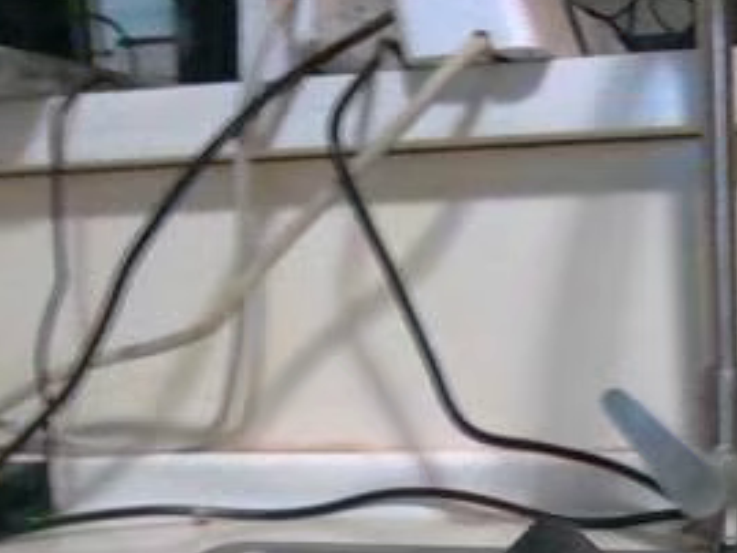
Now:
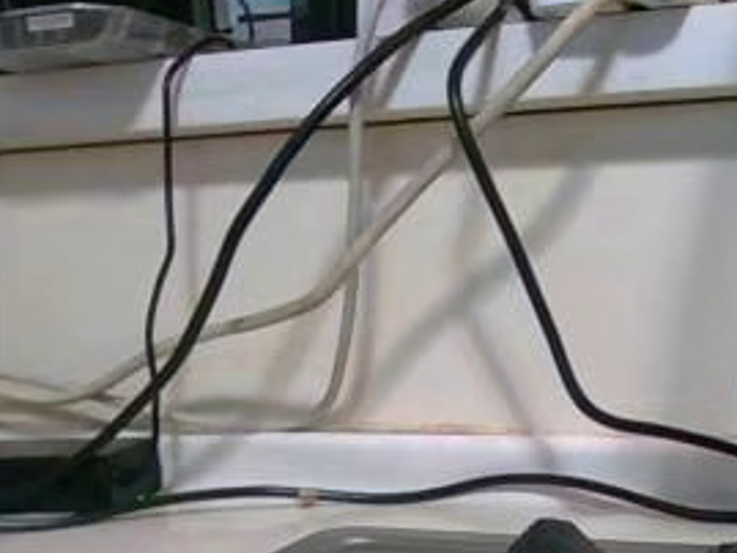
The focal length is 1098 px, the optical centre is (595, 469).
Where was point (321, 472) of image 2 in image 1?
[214, 490]
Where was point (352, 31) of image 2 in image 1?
[236, 73]
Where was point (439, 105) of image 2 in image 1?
[322, 145]
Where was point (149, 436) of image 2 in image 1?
[40, 459]
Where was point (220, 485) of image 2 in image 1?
[114, 506]
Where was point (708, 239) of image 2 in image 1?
[573, 269]
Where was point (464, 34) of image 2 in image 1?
[344, 79]
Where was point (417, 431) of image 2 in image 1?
[306, 449]
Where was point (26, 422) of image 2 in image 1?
out of view
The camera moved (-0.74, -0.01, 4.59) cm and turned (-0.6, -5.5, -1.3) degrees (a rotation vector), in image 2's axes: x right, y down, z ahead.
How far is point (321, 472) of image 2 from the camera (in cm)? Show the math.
Match in image 1: (214, 490)
Lens distortion: small
With the camera's turn undone = (214, 490) rotated by (0.6, 5.5, 1.3) degrees = (328, 471)
Disparity in x = 328 - 321 = 7 px, too small to triangulate
Depth: about 60.3 cm
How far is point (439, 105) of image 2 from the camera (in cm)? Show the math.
Match in image 1: (322, 145)
Lens distortion: small
With the camera's turn undone = (322, 145) rotated by (0.6, 5.5, 1.3) degrees = (438, 134)
Disparity in y = 134 - 105 = 29 px
Pixels from centre = 134 - 469 = -335 px
Depth = (focal length * move down - pixels from centre * move ahead) / disparity = (1098 * (-0.01) - (-335) * 4.59) / 29 = (-10.98 - (-1537.65)) / 29 = 1526.67 / 29 = 52.6 cm
